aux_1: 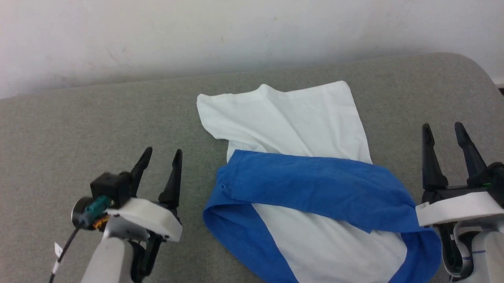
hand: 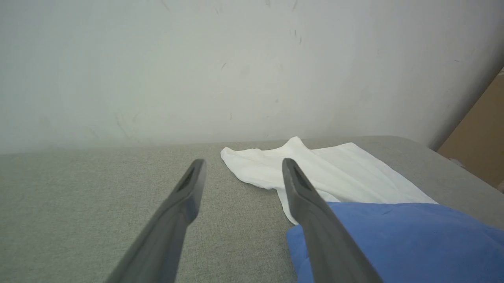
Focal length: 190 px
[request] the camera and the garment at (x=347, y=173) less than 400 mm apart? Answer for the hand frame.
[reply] Yes
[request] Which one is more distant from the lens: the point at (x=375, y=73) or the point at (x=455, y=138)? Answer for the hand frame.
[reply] It's the point at (x=455, y=138).
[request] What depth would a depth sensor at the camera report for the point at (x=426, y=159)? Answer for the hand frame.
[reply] Roughly 411 mm from the viewpoint.
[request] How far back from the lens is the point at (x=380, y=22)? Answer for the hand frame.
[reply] The depth is 442 mm.
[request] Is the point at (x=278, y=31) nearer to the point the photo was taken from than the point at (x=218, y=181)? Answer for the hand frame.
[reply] No
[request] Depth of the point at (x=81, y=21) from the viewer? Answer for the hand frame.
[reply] The depth is 274 mm.
